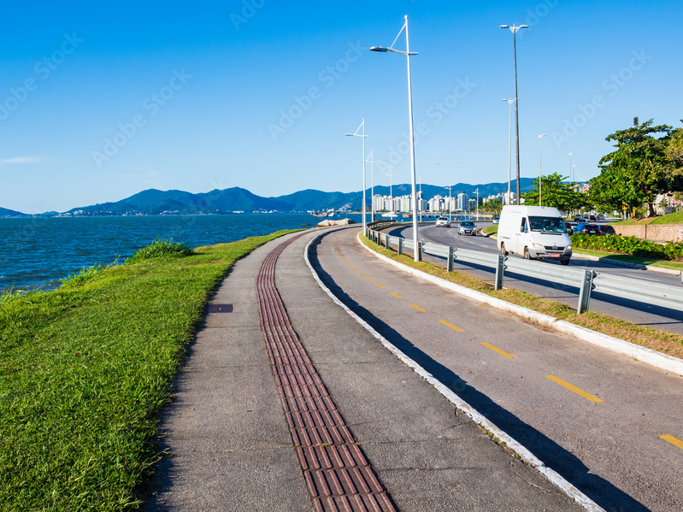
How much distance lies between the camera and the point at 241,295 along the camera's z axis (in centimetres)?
1597

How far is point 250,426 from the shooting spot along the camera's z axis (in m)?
5.83

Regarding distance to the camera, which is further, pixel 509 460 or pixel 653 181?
pixel 653 181

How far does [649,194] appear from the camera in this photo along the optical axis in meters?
54.6

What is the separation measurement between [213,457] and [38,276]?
34562 mm

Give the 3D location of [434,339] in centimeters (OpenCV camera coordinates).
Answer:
(176, 158, 1005)

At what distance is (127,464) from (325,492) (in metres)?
1.73

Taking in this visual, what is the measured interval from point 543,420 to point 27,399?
5.92 meters

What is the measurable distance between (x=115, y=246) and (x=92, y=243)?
9158mm

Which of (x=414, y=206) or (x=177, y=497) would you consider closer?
(x=177, y=497)

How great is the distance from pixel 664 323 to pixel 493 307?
3695 millimetres

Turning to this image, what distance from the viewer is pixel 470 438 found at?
5.43 metres

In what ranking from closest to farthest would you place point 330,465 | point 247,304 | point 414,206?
point 330,465, point 247,304, point 414,206

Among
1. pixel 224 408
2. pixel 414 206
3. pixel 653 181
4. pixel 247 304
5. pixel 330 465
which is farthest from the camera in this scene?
pixel 653 181

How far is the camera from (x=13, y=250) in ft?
188

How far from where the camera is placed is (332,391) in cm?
701

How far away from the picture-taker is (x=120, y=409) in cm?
601

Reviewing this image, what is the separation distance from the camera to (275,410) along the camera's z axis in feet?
20.7

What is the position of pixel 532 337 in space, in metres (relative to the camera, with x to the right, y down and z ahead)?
(3.59, 1.53, 9.93)

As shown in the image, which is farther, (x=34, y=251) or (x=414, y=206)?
(x=34, y=251)

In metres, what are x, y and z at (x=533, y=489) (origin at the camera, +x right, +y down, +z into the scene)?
(1.60, 1.94, 4.37)

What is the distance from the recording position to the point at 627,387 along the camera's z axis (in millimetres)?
6902

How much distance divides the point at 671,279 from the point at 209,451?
19.2 metres
